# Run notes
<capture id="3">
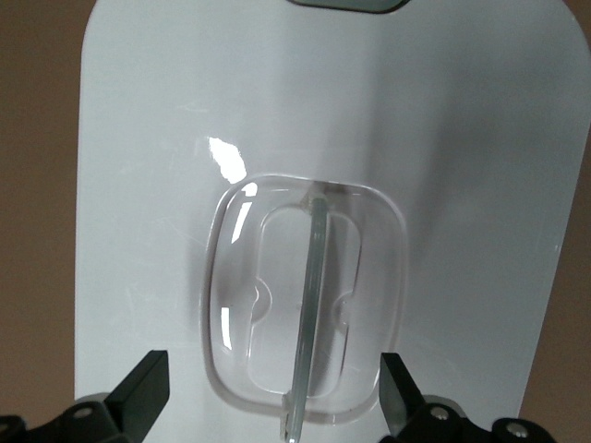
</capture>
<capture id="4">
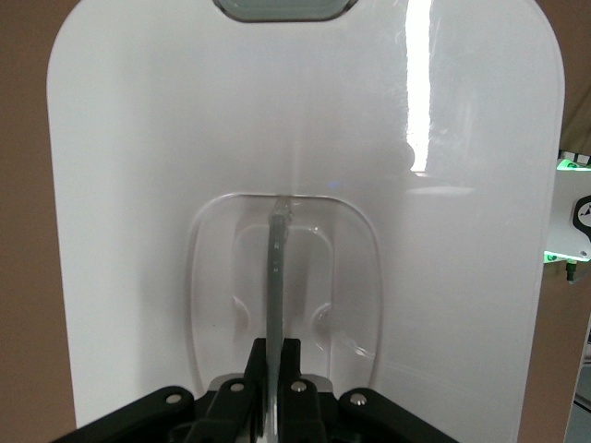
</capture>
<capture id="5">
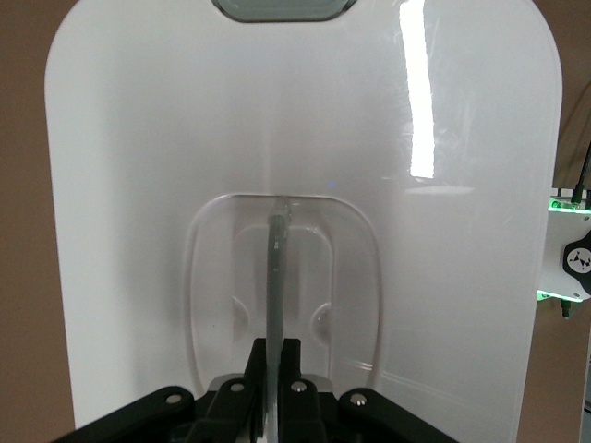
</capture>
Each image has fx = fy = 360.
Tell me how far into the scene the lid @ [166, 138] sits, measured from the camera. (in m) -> roughly 0.167 m
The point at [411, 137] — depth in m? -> roughly 0.159 m
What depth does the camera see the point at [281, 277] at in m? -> roughly 0.162 m
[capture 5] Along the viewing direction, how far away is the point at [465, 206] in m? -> roughly 0.163 m
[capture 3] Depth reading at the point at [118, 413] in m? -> roughly 0.112 m
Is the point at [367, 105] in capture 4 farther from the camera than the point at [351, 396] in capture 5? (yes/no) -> yes
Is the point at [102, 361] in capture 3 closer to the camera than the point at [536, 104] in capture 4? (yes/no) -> no
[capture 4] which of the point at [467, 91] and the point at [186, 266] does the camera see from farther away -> the point at [186, 266]
